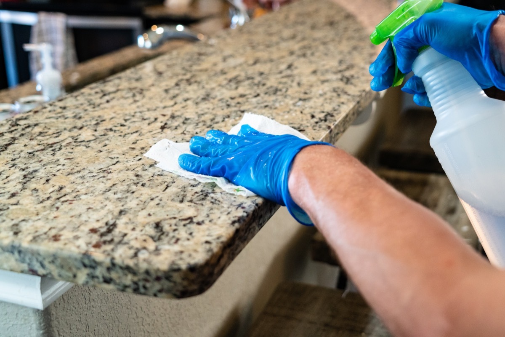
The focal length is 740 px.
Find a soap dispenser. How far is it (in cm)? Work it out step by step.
Position in the image: (47, 71)
Edge pixels: (38, 43), (55, 98)
Span in pixels = sqrt((55 - 38)^2 + (98 - 43)^2) = 58 px
Real span: about 16.5 cm
Depth = focal length * real span / span in pixels = 740 * 16.5 / 58 = 210.5 cm
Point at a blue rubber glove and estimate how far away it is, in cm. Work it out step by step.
Position in the image: (250, 162)
Edge pixels: (189, 144), (288, 173)
Span in pixels = sqrt((288 - 189)^2 + (173 - 144)^2) = 103 px
Real span: about 16.0 cm
Depth = focal length * real span / span in pixels = 740 * 16.0 / 103 = 115.0 cm
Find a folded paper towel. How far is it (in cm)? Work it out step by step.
Position in the image: (177, 149)
Edge pixels: (156, 166), (297, 131)
Span in pixels = sqrt((297 - 156)^2 + (166 - 131)^2) = 145 px
Real span: about 24.3 cm
Depth = focal length * real span / span in pixels = 740 * 24.3 / 145 = 124.0 cm
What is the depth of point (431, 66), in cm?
120.1
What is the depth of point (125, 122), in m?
1.395
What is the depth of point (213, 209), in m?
1.082
